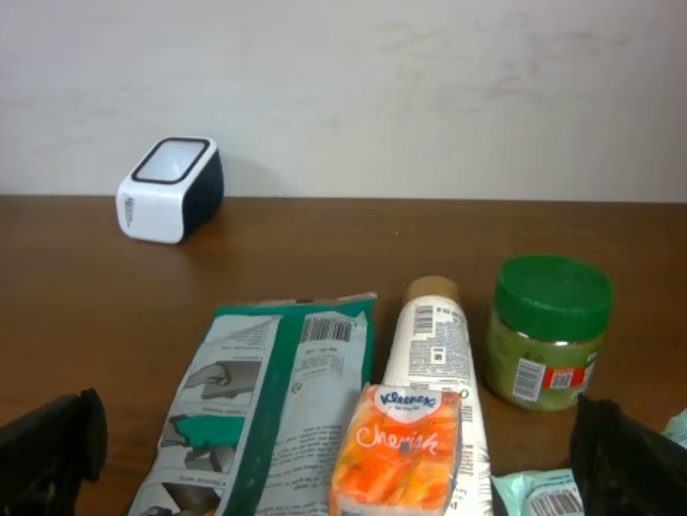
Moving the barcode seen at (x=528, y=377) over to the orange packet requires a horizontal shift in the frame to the left.
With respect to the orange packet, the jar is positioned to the right in the frame.
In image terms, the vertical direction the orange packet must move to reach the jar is up.
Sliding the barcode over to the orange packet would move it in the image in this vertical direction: down.
